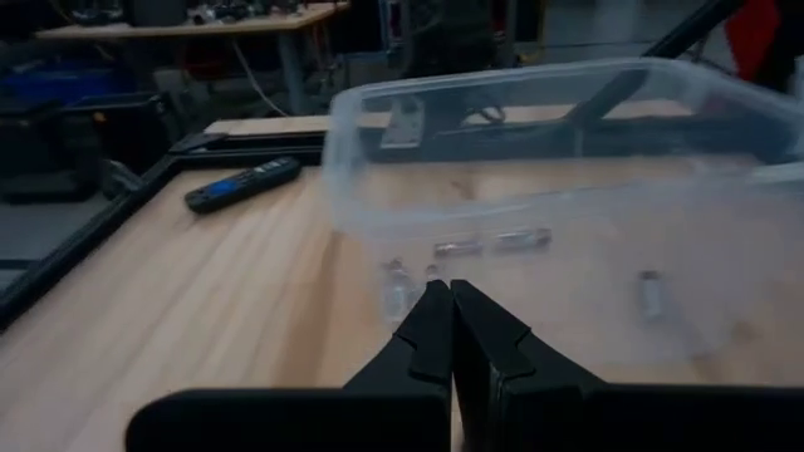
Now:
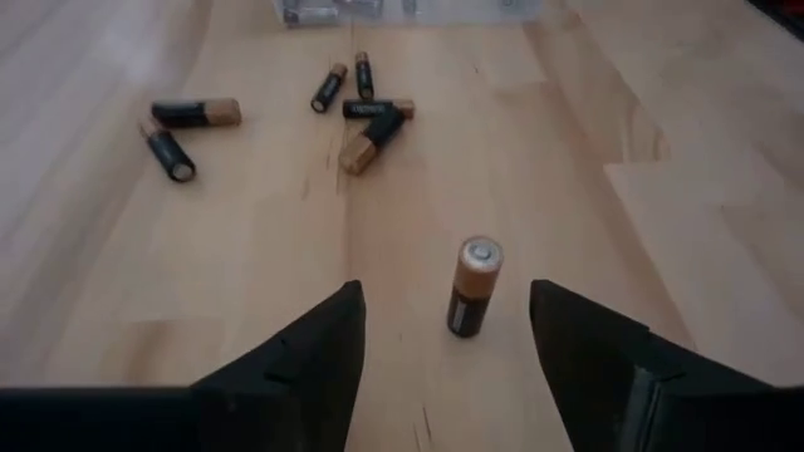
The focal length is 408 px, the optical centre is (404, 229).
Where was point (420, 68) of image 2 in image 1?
hidden
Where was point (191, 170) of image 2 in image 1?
out of view
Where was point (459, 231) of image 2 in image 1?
out of view
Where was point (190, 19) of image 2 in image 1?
[315, 295]
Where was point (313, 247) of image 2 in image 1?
out of view
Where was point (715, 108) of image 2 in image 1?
out of view
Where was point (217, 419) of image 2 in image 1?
on the gripper
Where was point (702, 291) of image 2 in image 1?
out of view
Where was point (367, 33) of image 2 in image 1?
hidden
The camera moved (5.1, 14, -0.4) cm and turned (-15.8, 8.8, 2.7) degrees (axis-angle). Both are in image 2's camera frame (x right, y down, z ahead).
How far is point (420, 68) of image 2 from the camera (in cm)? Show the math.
Same point in image 1: hidden, so can't triangulate
Depth ~ 28.2 cm
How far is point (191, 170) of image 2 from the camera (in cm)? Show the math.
Same point in image 1: out of view, so can't triangulate
Depth ~ 21.3 cm
